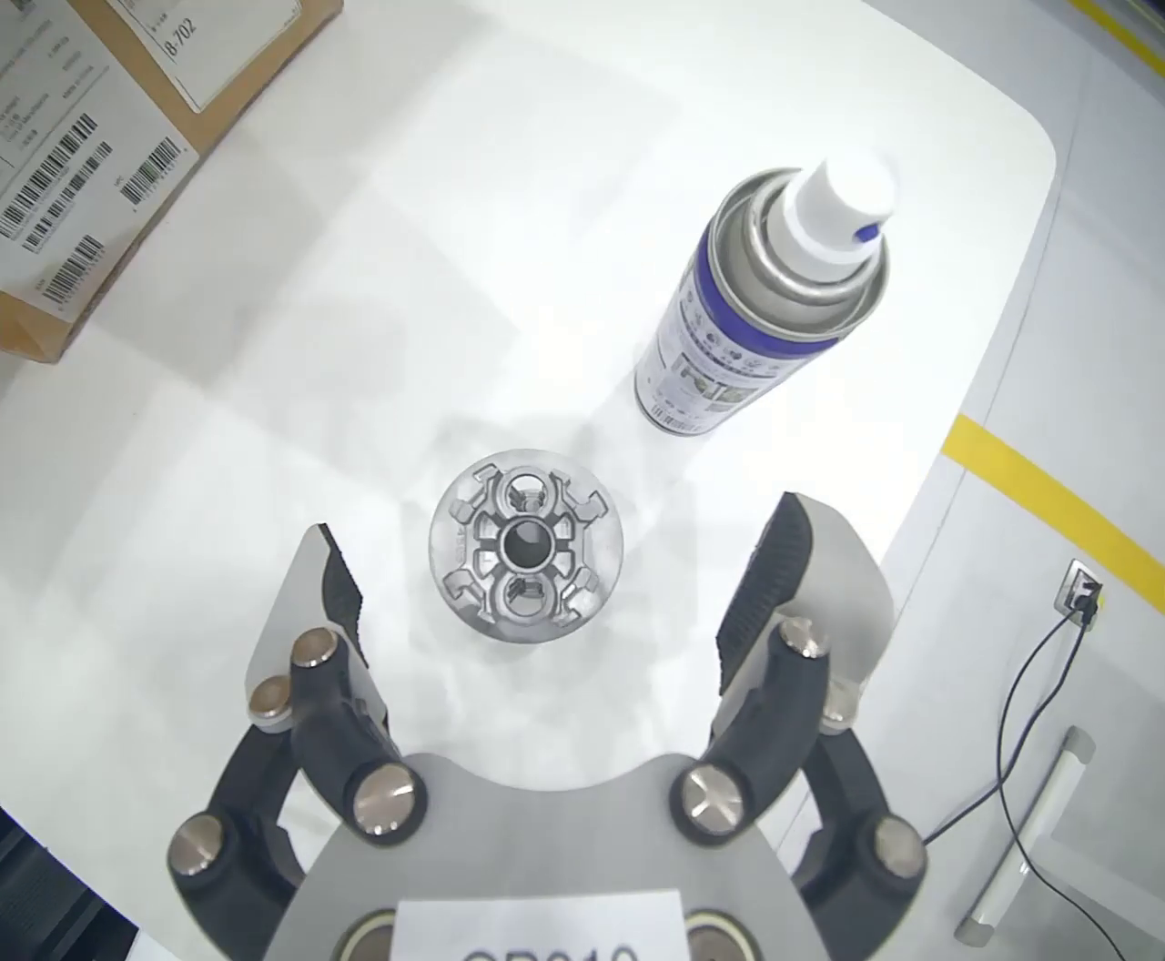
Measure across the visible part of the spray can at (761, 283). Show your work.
Actual span ≈ 4.2 cm
Opposite edges: (713, 217), (815, 358)
Span in pixels = sqrt((815 - 713)^2 + (358 - 217)^2) = 174 px
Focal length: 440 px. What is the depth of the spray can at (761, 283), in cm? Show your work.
Depth = focal length * actual span / span in pixels = 440 * 4.2 / 174 = 10.6 cm
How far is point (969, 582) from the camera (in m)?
0.764
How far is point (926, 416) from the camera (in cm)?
19.5
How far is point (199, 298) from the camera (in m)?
0.190
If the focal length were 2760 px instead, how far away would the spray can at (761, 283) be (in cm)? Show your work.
Depth = focal length * actual span / span in pixels = 2760 * 4.2 / 174 = 66.6 cm
